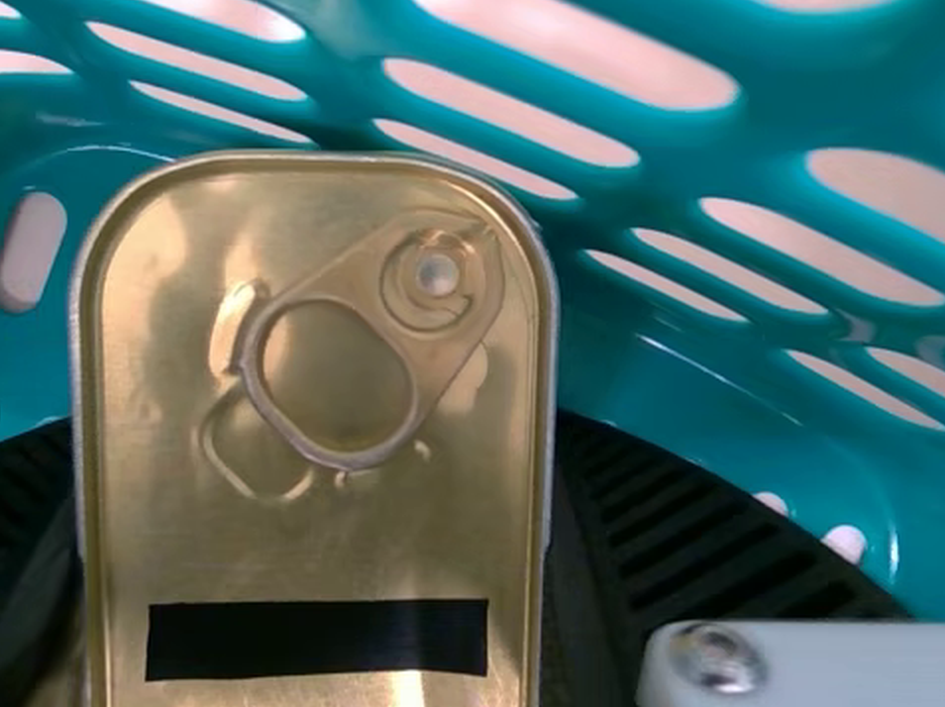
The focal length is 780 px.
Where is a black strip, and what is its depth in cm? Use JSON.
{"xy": [197, 640], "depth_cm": 9.3}
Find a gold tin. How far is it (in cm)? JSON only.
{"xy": [315, 333], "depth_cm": 9.1}
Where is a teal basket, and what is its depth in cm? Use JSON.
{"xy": [743, 105], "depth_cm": 5.6}
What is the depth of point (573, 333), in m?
0.142
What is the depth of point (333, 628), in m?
0.094
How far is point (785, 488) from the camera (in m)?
0.148
